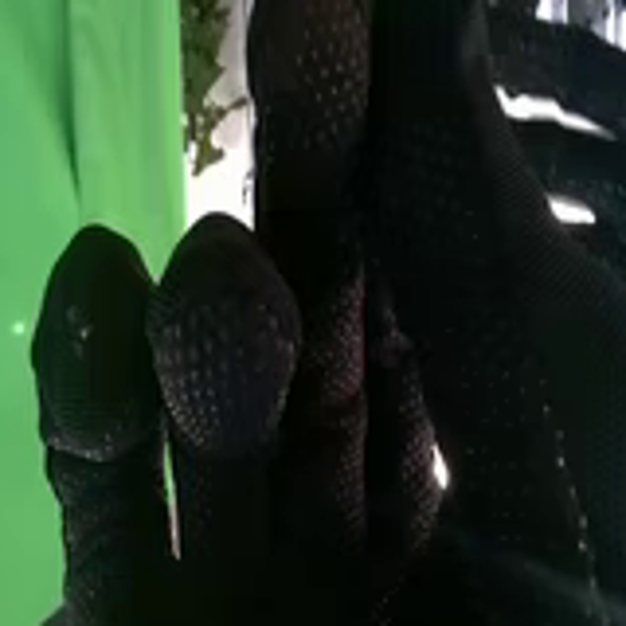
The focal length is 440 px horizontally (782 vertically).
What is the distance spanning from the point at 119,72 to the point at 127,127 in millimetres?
83

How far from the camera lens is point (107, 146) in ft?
3.735

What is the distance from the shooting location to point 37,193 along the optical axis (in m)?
1.036

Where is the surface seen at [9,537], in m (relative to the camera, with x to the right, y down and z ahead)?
(-0.822, 0.344, 1.133)

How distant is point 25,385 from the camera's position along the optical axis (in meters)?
1.096

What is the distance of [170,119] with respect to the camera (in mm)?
1279

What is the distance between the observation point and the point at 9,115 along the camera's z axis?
968 mm

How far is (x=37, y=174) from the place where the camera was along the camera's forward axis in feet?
3.377

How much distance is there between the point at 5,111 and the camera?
959mm

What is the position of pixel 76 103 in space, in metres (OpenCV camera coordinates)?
(-0.598, -0.297, 1.064)

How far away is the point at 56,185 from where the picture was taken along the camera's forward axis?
3.502ft

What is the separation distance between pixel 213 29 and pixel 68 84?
56.21 inches

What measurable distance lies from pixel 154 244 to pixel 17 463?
0.494 m

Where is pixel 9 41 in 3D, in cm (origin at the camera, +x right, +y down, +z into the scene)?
(-69.2, -34.9, 94.5)

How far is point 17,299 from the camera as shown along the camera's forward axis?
3.431 ft
